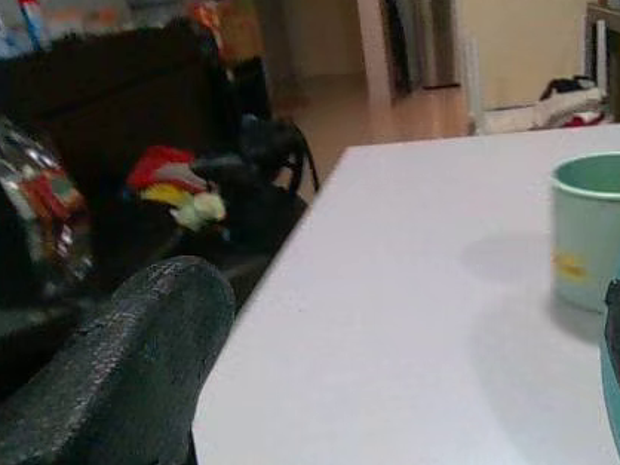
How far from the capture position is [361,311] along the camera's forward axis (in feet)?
1.412

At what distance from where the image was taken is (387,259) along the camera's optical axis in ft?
1.626

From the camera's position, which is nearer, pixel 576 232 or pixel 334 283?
pixel 576 232

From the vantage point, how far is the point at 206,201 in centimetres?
124.0

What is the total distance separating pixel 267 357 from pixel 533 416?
173mm

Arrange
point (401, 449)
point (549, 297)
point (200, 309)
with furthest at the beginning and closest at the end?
point (549, 297)
point (401, 449)
point (200, 309)

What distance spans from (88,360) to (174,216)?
4.168 feet

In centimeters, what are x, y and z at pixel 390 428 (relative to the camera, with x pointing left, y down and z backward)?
(-4.3, 10.4, -31.6)

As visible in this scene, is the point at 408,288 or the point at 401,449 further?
the point at 408,288

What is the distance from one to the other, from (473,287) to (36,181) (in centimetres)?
124.5

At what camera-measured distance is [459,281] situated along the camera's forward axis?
1.447ft

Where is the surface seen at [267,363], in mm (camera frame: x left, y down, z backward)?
(27, 85, -393)

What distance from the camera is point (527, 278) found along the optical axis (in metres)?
0.425

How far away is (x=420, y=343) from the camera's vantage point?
1.247ft

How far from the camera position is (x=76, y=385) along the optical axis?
6.5cm

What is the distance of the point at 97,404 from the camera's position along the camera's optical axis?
63 millimetres

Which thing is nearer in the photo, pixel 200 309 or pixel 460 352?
pixel 200 309

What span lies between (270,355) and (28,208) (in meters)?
1.214

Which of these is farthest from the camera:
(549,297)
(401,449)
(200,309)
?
(549,297)

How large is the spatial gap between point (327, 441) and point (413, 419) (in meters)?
0.047

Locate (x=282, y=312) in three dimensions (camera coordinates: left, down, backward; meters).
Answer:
(0.020, 0.060, -0.449)

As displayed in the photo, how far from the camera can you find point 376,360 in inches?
14.74

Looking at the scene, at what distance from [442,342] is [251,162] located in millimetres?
952
